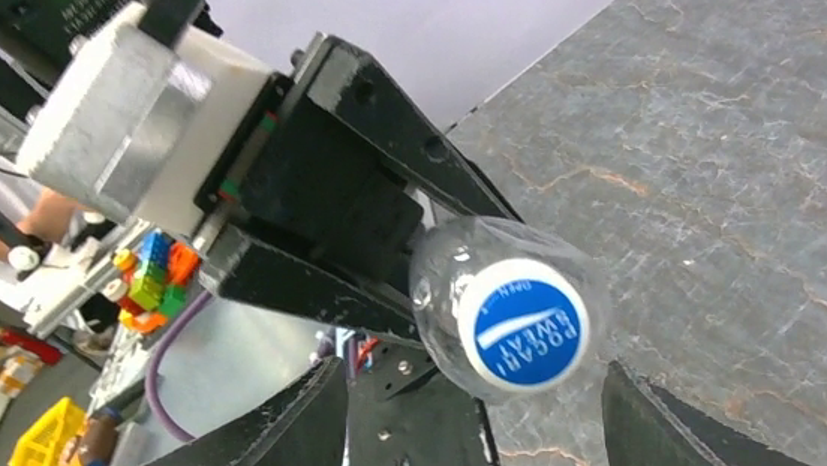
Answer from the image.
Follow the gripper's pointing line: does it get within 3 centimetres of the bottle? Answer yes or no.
yes
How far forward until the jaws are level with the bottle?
1.0 centimetres
